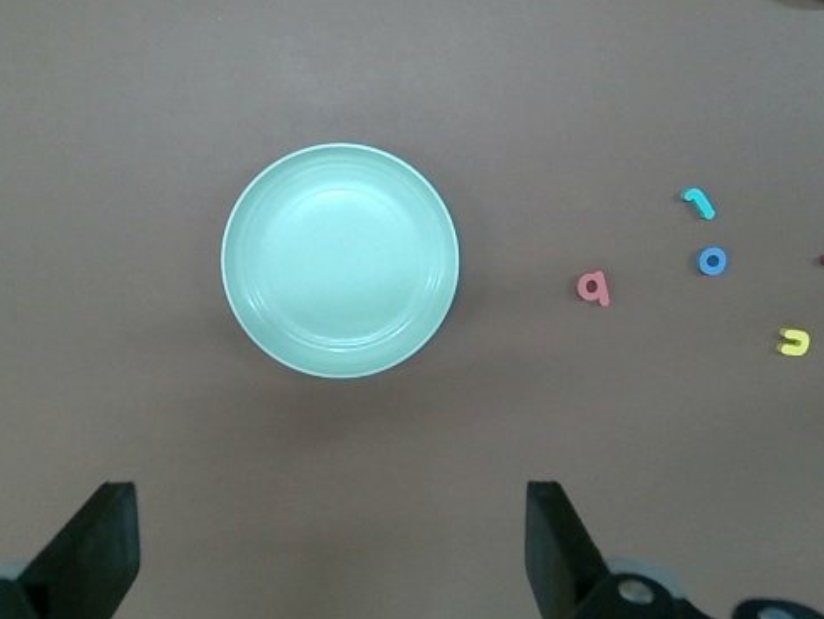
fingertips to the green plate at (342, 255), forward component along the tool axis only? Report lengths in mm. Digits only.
408
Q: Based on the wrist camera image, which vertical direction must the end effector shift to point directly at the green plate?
up
